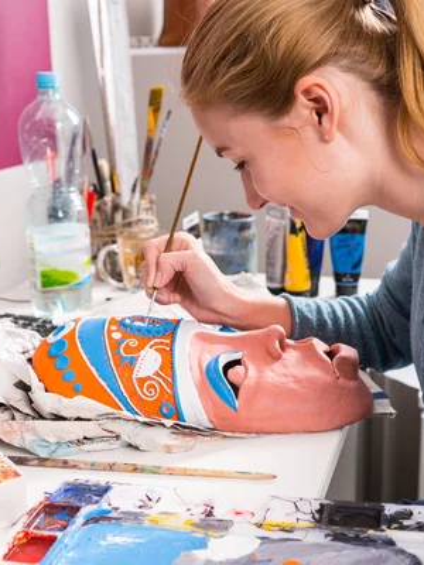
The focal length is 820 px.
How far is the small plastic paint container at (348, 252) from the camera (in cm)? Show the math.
Edges: (357, 210), (348, 295)
Physical span parallel to the image plane ≈ 14.4 cm
Span in pixels = √((357 − 348)² + (295 − 210)²) = 85 px
Distance from the camera = focal length × physical span / span in pixels = 820 × 14.4 / 85 = 138.9 cm
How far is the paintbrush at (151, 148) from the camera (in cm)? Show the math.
Edges: (155, 86), (143, 196)
Physical span parallel to the image plane ≈ 19.6 cm
Span in pixels = √((155 − 143)² + (196 − 86)²) = 111 px
Distance from the camera = focal length × physical span / span in pixels = 820 × 19.6 / 111 = 144.8 cm
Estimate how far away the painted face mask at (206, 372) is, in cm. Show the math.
Edges: (32, 361), (371, 393)
Physical span parallel to the image plane ≈ 36.7 cm
Span in pixels = √((371 − 32)² + (393 − 361)²) = 341 px
Distance from the camera = focal length × physical span / span in pixels = 820 × 36.7 / 341 = 88.3 cm
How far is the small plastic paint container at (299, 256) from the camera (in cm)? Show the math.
Edges: (297, 220), (297, 295)
Physical span parallel to the image plane ≈ 12.5 cm
Span in pixels = 295 − 220 = 75 px
Distance from the camera = focal length × physical span / span in pixels = 820 × 12.5 / 75 = 136.7 cm
